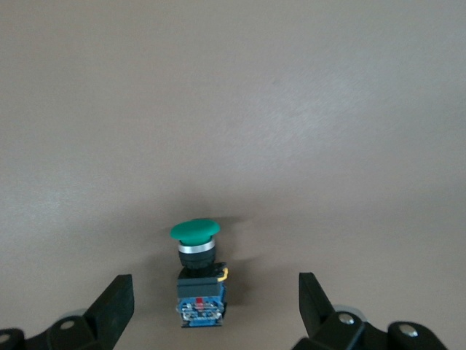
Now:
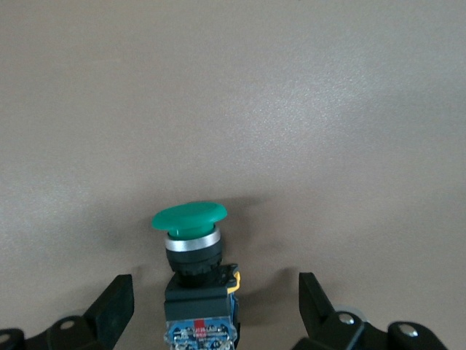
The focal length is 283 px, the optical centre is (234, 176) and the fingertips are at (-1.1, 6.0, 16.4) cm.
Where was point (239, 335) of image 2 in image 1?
[225, 309]
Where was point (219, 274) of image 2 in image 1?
[213, 268]
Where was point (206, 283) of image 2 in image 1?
[204, 274]
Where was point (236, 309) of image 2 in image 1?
[224, 292]
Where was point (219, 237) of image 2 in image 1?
[214, 244]
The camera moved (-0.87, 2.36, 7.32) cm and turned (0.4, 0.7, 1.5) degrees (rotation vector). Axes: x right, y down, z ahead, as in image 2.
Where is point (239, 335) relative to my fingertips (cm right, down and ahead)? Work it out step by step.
Match in image 1: (225, 309)
Lens distortion: small
Without the rotation = (225, 309) rotated by (-0.4, -0.7, -1.5) degrees = (225, 312)
Disparity in y = 312 − 335 = -23 px
Pixels from centre = 312 − 176 = 136 px
Depth = (focal length × move down − pixels from centre × move ahead) / disparity = (283 × 2.36 − 136 × 7.32) / (-23) = (667.88 − 995.52) / (-23) = -327.64 / (-23) = 14.2 cm
Right of the camera = (x − centre x) × depth / focal length = (239 − 234) × 14.2 / 283 = 0.3 cm
Down from the camera = (y − centre y) × depth / focal length = (335 − 176) × 14.2 / 283 = 8.0 cm
From the fingertips = (right, down, depth) − fingertips = (0.3, 8.0, 14.2) − (-1.1, 6.0, 16.4) = (1.4, 2.0, -2.2) cm
Between the fingers? no
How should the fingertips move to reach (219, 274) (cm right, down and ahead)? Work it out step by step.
Match in image 1: (213, 268)
Lens distortion: small
Without the rotation = (213, 268) rotated by (-0.4, -0.7, -1.5) degrees = (212, 271)
Disparity in x = 212 − 219 = -7 px, too small to triangulate
Depth by eye ≈ 14.9 cm
Right of the camera = (x − centre x) × depth / focal length = (219 − 234) × 14.9 / 283 = -0.8 cm
Down from the camera = (y − centre y) × depth / focal length = (274 − 176) × 14.9 / 283 = 5.2 cm
From the fingertips = (right, down, depth) − fingertips = (-0.8, 5.2, 14.9) − (-1.1, 6.0, 16.4) = (0.3, -0.8, -1.5) cm
Between the fingers? yes
